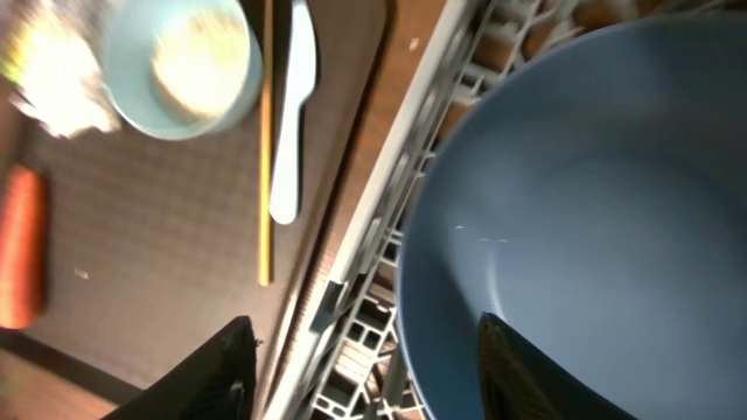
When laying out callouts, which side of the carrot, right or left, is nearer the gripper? right
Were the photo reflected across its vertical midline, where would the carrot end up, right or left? right
